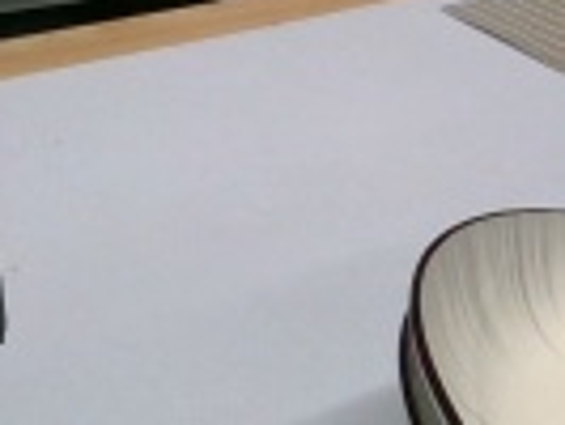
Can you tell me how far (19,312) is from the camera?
30.7cm

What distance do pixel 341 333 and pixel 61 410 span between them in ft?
0.28

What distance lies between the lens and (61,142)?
1.325 feet

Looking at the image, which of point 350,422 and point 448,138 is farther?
point 448,138

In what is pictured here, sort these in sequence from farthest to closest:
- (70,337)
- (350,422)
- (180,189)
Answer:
(180,189) > (70,337) > (350,422)

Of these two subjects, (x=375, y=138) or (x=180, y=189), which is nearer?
(x=180, y=189)

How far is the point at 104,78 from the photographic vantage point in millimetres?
457

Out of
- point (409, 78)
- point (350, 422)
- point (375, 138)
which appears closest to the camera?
point (350, 422)

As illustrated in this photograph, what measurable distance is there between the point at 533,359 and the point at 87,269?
6.33 inches

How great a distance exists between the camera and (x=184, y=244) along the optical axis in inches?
13.31

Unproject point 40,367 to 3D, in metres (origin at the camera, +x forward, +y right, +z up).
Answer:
(0.285, -0.071, -0.045)

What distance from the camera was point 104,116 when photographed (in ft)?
1.39

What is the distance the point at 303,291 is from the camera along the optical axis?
0.32m

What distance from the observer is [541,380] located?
0.750 feet

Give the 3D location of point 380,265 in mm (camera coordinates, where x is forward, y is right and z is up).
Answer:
(327, 35, -18)

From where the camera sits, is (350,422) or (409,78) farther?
(409,78)

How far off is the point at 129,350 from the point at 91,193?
0.10 meters

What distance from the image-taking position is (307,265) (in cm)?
32.8

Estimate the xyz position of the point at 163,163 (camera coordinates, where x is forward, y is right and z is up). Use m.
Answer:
(0.387, -0.048, 0.021)

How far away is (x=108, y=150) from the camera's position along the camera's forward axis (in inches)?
15.60

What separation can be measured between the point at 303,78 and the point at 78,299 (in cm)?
18.8

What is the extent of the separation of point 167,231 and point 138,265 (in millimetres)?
22
